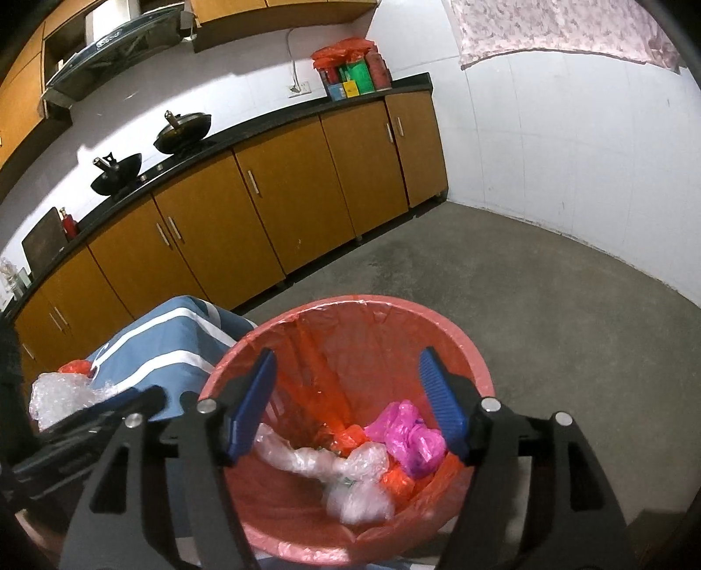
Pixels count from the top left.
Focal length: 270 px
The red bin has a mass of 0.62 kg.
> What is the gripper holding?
Nothing
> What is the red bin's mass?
The red bin's mass is 0.62 kg.
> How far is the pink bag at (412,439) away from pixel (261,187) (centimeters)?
About 106.4 cm
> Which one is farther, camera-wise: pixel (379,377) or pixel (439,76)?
Pixel (439,76)
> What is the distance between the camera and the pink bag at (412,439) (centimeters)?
About 26.5 cm
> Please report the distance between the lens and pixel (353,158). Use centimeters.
About 118.6 cm
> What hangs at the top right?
A pale patterned curtain
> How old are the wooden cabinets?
I can't tell the cabinets' age from the photo.
